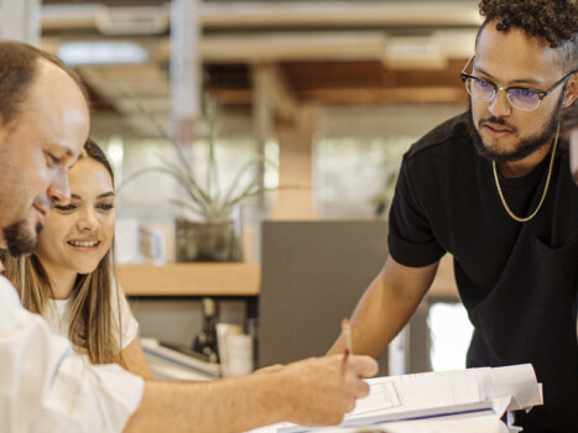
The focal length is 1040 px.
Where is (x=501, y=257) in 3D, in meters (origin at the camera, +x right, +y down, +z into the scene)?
(0.39, 0.08, 1.90)

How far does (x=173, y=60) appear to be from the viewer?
831cm

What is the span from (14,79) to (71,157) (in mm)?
117

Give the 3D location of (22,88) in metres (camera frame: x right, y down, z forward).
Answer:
(-0.32, -0.15, 1.23)

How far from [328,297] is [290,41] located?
21.5 ft

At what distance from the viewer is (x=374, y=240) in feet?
7.88

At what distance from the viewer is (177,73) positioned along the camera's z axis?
323 inches

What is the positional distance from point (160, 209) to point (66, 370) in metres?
11.4

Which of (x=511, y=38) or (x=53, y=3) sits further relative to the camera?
(x=53, y=3)

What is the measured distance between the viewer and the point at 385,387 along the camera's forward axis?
128 cm

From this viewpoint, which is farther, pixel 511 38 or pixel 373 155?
pixel 373 155

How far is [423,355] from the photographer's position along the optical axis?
8.67 ft

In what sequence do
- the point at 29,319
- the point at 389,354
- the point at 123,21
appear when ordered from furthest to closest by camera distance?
the point at 123,21, the point at 389,354, the point at 29,319

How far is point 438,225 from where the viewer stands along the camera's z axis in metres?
1.92

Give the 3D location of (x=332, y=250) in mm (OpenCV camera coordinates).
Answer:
(101, 80, 2415)

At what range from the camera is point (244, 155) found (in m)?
12.7

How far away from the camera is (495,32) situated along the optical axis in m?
1.73

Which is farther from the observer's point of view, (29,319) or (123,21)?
(123,21)

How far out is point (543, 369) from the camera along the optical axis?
188cm

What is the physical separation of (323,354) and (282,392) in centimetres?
133

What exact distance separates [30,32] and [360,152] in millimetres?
8049

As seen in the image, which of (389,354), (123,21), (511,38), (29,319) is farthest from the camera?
(123,21)

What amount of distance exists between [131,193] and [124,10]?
4467mm
